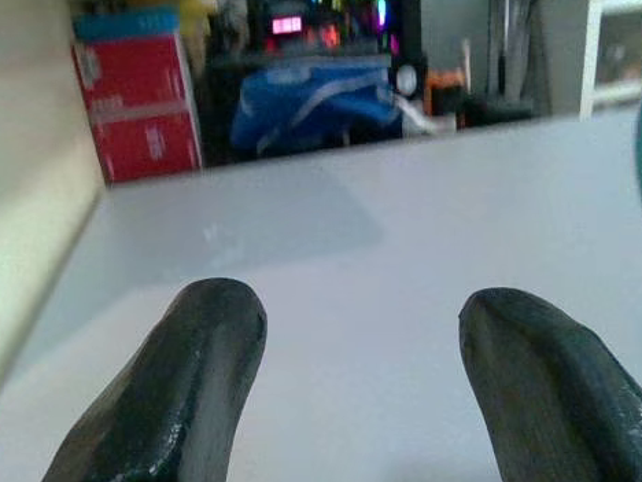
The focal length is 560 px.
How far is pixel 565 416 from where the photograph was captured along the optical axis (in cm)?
6.6

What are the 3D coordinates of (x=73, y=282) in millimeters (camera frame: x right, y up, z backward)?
(-223, -37, -500)

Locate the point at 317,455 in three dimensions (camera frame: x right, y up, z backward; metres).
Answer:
(-0.002, -0.104, -0.269)

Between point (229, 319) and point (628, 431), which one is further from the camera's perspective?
point (229, 319)

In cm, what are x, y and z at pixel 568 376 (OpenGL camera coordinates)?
(3.0, -1.7, -6.9)

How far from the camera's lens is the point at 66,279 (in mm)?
508

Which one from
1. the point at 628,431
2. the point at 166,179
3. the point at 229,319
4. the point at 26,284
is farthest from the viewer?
the point at 166,179

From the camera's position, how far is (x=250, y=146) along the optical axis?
3.175 feet

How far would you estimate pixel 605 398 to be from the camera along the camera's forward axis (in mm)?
64

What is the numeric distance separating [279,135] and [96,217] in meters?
0.36

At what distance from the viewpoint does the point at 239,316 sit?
88 millimetres

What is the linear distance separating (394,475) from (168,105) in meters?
0.72

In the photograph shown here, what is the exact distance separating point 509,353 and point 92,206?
2.460ft

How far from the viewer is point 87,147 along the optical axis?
2.545 feet

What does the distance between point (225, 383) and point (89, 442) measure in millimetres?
22

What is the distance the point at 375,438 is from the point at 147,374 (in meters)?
0.23

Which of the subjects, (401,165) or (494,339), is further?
(401,165)

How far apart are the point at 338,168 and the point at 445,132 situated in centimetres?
26.0

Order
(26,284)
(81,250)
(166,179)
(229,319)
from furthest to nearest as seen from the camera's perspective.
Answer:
(166,179) > (81,250) > (26,284) > (229,319)

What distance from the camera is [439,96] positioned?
1.00 meters

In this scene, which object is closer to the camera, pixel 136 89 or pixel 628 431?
pixel 628 431

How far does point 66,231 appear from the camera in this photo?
0.61 meters

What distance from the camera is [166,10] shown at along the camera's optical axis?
0.87 meters
